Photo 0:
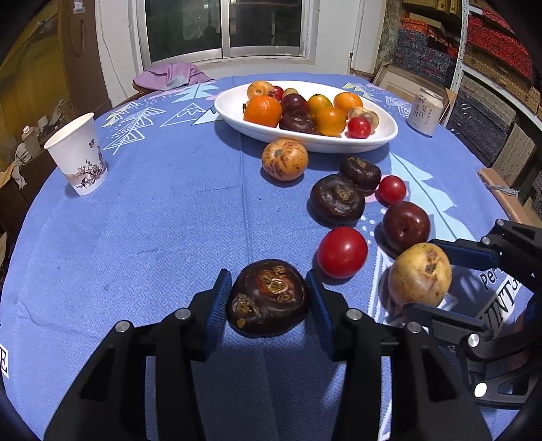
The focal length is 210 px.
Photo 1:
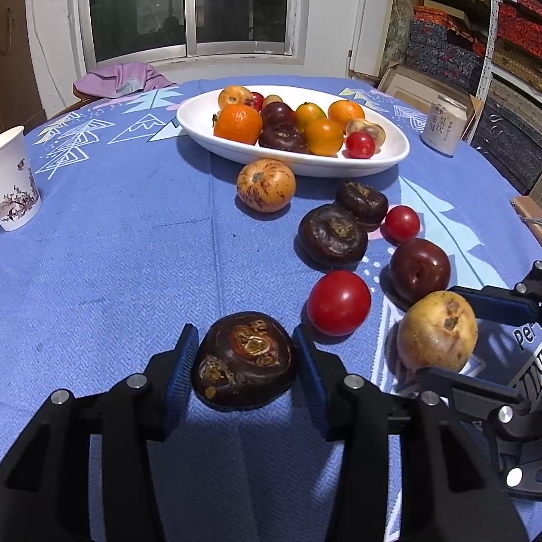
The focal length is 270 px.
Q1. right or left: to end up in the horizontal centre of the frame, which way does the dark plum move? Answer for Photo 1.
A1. left

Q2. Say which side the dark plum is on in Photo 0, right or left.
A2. right

